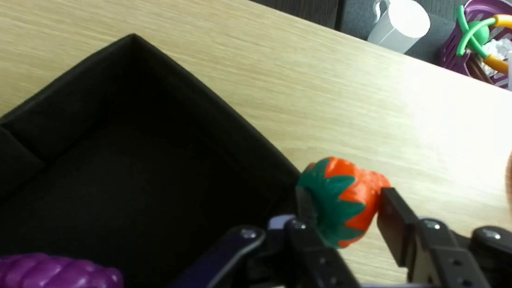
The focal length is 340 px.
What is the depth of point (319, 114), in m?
0.279
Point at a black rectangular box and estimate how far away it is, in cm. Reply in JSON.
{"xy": [155, 171], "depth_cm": 22.9}
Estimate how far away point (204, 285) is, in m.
0.093
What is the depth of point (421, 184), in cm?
28.8
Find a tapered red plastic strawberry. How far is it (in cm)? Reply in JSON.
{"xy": [343, 201], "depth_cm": 15.4}
